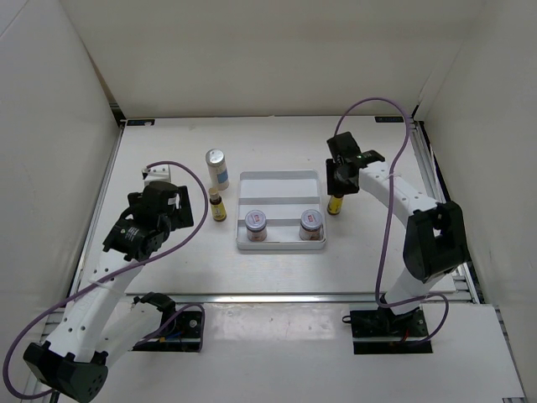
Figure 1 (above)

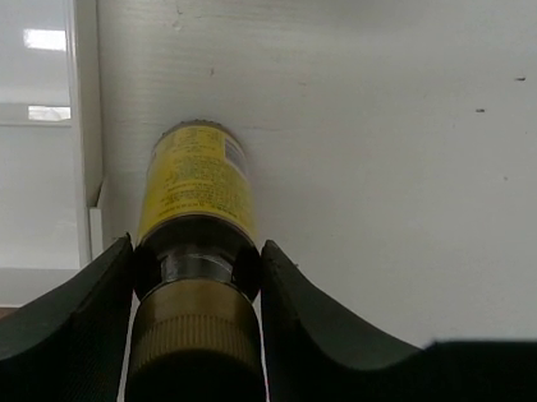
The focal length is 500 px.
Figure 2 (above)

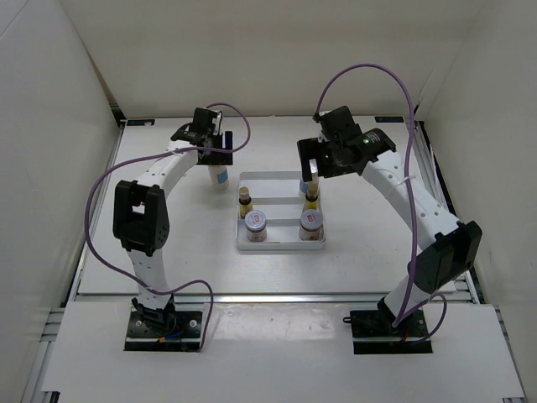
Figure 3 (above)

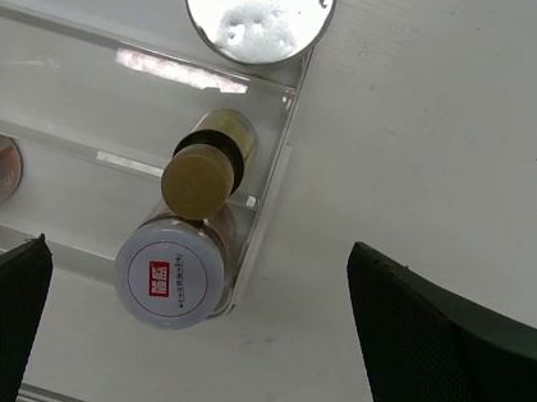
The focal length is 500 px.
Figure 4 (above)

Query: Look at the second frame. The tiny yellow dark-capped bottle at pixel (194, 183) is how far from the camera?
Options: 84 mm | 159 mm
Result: 159 mm
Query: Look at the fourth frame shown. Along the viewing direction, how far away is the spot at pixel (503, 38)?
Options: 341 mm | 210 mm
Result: 341 mm
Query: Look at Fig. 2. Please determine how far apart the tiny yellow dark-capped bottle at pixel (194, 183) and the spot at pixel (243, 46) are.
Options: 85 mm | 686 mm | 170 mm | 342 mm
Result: 85 mm
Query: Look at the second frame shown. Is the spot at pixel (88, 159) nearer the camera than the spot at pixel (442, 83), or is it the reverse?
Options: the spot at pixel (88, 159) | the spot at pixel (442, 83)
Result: the spot at pixel (88, 159)
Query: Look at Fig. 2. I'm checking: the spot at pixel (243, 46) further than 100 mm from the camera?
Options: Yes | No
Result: Yes
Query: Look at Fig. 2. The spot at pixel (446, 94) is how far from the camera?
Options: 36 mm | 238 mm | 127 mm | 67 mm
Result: 238 mm
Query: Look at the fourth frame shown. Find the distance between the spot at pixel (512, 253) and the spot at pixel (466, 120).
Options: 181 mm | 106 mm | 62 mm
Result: 106 mm
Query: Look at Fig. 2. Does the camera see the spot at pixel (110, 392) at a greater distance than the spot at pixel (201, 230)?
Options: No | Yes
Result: No
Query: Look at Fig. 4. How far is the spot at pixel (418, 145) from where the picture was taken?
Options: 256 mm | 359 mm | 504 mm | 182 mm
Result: 359 mm
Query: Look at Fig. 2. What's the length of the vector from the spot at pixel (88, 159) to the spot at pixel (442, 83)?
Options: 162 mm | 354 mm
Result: 162 mm
